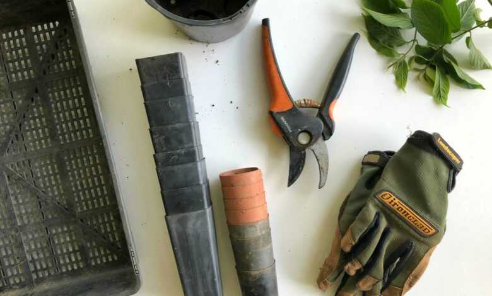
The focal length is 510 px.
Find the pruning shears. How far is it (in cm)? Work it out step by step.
Location: (296, 118)
Edge pixels: (267, 18), (320, 188)
Apparent span = sqrt((320 - 267)^2 + (188 - 18)^2) = 178 px
Actual span ≈ 20.5 cm
Distance = focal length * actual span / apparent span = 510 * 20.5 / 178 = 58.7 cm
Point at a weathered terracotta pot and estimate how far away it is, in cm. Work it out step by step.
Location: (240, 177)
Edge pixels: (220, 180), (262, 174)
Apparent span = sqrt((262 - 220)^2 + (180 - 174)^2) = 42 px
Actual span ≈ 4.6 cm
Distance = focal length * actual span / apparent span = 510 * 4.6 / 42 = 55.9 cm
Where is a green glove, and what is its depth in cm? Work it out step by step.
Location: (350, 215)
Edge pixels: (322, 288), (379, 151)
Apparent span = sqrt((379 - 322)^2 + (288 - 151)^2) = 148 px
Actual span ≈ 17.4 cm
Distance = focal length * actual span / apparent span = 510 * 17.4 / 148 = 60.0 cm
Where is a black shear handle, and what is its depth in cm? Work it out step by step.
Location: (336, 87)
Edge pixels: (325, 140), (354, 34)
Apparent span = sqrt((354 - 325)^2 + (140 - 34)^2) = 110 px
Actual span ≈ 12.8 cm
Distance = focal length * actual span / apparent span = 510 * 12.8 / 110 = 59.3 cm
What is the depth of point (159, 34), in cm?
59.7
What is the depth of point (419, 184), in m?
0.572
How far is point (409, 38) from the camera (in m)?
0.611
